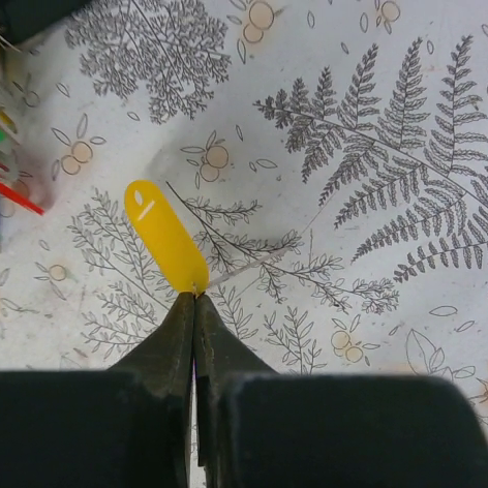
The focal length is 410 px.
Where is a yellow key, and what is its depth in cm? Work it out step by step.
Pixel: (178, 257)
Edge pixels: (148, 249), (183, 227)
Size in pixels = √((183 − 148)² + (249 − 227)²) = 41 px
True size ≈ 1.6 cm
Distance from the camera = focal length × true size ÷ size in pixels = 410 × 1.6 ÷ 41 = 16.0 cm
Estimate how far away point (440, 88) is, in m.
0.167
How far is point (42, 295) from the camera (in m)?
0.197
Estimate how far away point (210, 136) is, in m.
0.177
